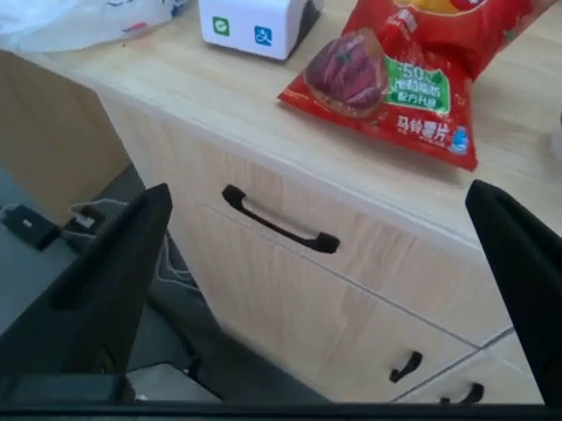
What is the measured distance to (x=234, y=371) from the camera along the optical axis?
1.082 m

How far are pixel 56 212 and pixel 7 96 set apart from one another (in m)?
0.444

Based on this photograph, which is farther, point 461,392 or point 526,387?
point 461,392

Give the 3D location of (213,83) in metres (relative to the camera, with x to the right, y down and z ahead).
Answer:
(-0.064, -0.122, 0.369)

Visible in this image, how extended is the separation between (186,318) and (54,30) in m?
0.961

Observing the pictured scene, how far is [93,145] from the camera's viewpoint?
4.409 ft

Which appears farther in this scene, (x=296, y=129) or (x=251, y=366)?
(x=251, y=366)

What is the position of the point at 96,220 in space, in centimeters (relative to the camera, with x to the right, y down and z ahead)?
(-65.1, 3.5, 137.7)

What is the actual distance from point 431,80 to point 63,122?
48.84 inches

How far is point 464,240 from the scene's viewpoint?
0.883 ft

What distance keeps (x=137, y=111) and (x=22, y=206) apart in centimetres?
131.8

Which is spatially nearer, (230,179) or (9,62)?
(230,179)

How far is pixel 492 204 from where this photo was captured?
108 millimetres

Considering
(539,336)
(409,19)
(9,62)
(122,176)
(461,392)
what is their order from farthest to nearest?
(122,176), (9,62), (461,392), (409,19), (539,336)

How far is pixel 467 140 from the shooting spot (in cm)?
27.2

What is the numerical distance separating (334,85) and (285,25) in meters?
0.097

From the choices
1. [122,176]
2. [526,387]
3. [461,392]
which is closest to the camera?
[526,387]

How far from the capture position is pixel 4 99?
104.8 centimetres

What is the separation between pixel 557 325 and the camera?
0.078 meters

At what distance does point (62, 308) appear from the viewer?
0.255ft

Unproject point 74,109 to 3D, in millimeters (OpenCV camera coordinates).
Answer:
(-649, -319, 1224)

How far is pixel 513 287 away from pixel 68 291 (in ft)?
0.345

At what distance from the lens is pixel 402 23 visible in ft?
0.884
